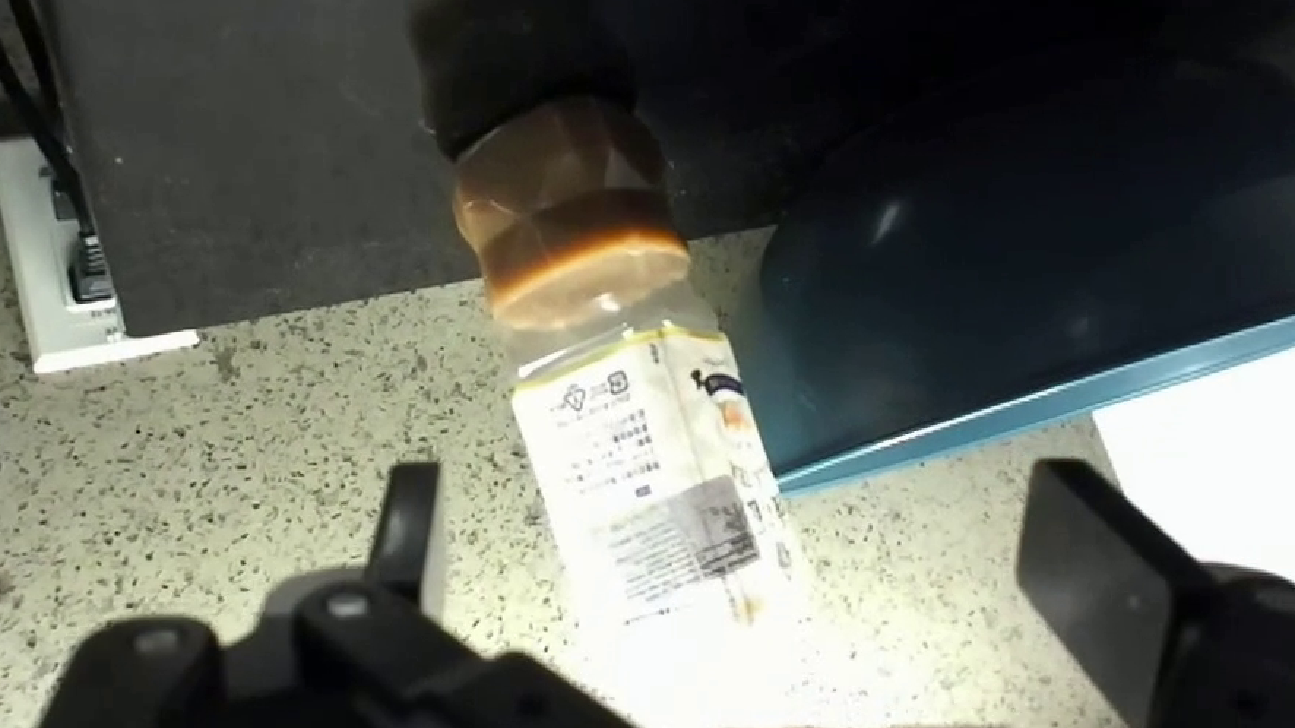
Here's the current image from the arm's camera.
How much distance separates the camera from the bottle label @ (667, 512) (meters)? Approximately 0.292 m.
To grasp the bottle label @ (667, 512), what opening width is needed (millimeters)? 67 mm wide.
